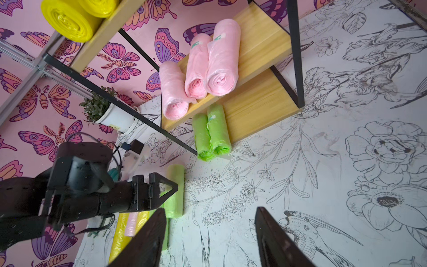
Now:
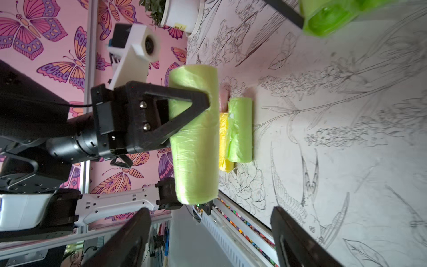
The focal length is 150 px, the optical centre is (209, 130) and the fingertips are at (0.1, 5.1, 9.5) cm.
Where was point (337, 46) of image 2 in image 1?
[213, 166]
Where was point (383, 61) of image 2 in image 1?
[228, 177]
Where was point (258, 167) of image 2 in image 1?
[172, 254]
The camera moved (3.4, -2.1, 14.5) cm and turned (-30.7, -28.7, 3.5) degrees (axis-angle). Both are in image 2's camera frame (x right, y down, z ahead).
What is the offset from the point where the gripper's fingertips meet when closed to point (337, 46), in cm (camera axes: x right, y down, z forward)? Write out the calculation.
In image 1: (213, 166)
Lens distortion: small
With the camera's turn undone = (213, 166) rotated by (30.7, 28.7, -3.5) degrees = (299, 78)
Shift in x = 299 − 337 = -38 px
Pixels from centre = 299 − 209 = 90 px
Depth = (focal length × move right − pixels from centre × move ahead) / shift = (150 × 3.4 − 90 × 14.5) / (-38) = (510 − 1305) / (-38) = -795 / (-38) = 20.9 cm
Right of the camera ≈ 17.9 cm
Down from the camera ≈ -11.1 cm
From the fingertips = (right, down, depth) − fingertips = (17.9, -11.1, 20.9) − (0.1, 5.1, 9.5) = (17.8, -16.2, 11.4) cm
If I closed now, would that point be between the fingertips? no
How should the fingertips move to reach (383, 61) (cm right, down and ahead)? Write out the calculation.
In image 1: (228, 177)
Lens distortion: small
With the camera's turn undone = (228, 177) rotated by (30.7, 28.7, -3.5) degrees = (319, 90)
Shift in x = 319 − 383 = -64 px
Pixels from centre = 319 − 209 = 110 px
Depth = (focal length × move right − pixels from centre × move ahead) / shift = (150 × 3.4 − 110 × 14.5) / (-64) = (510 − 1595) / (-64) = -1085 / (-64) = 17.0 cm
Right of the camera ≈ 19.8 cm
Down from the camera ≈ -7.3 cm
From the fingertips = (right, down, depth) − fingertips = (19.8, -7.3, 17.0) − (0.1, 5.1, 9.5) = (19.7, -12.4, 7.5) cm
If I closed now, would that point be between the fingertips? no
